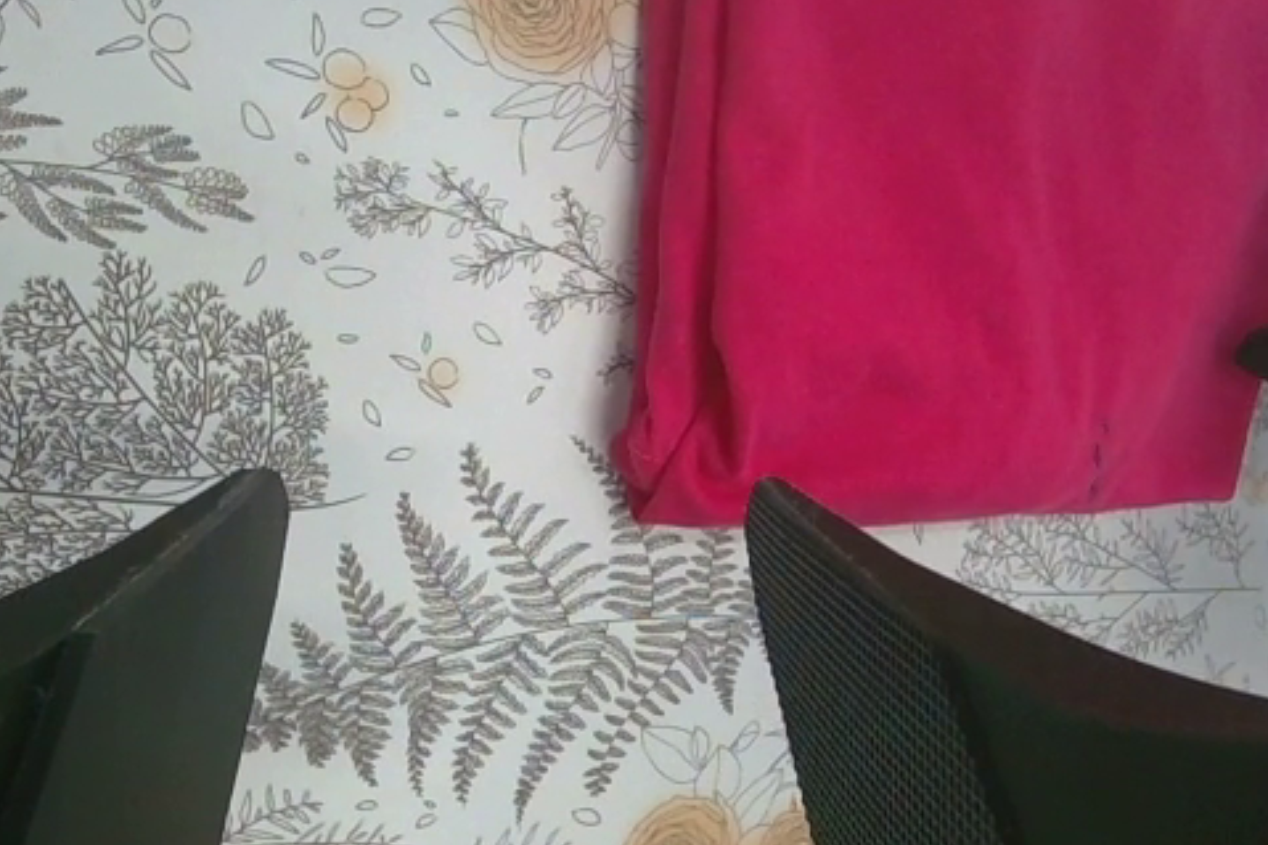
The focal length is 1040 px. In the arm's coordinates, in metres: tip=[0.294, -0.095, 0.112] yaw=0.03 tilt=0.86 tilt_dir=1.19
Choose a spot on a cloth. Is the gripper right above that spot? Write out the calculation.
Cloth: pixel (975, 9)
Going straight down, the gripper lands at: (337, 413)
Offset right in the image ~ 0.154 m
Offset up in the image ~ 0.097 m
Image right, in the arm's axes = (cos(yaw), sin(yaw)) = (cos(0.03), sin(0.03)) = (1.000, 0.030)
Image up, in the arm's axes = (-sin(yaw), cos(yaw)) = (-0.030, 1.000)
Move = offset right * image right + offset up * image up = 0.154 * (1.000, 0.030) + 0.097 * (-0.030, 1.000) = (0.151, 0.102) m
Target = tip + move = (0.294, -0.095) + (0.151, 0.102) = (0.445, 0.007) m
Length of the move = sqrt(0.151**2 + 0.102**2) = 0.182 m
Lined up (within 0.02 m)? 0.182 >= 0.02, so no
